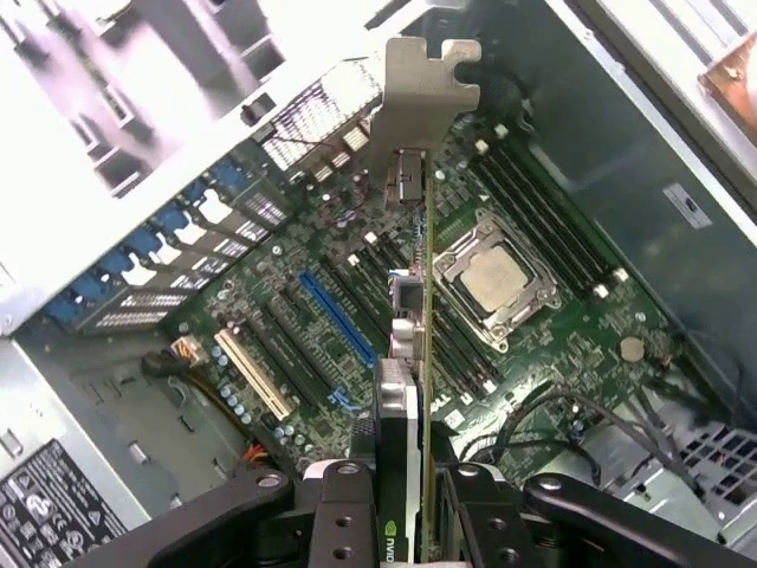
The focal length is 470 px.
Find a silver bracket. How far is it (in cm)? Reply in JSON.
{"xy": [424, 97], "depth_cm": 11.6}
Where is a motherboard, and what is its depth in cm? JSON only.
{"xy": [537, 304], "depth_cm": 37.2}
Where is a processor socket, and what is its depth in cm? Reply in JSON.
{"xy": [498, 284], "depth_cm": 37.1}
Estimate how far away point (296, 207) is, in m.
0.382
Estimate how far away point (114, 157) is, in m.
0.367
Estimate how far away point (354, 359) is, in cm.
37.9
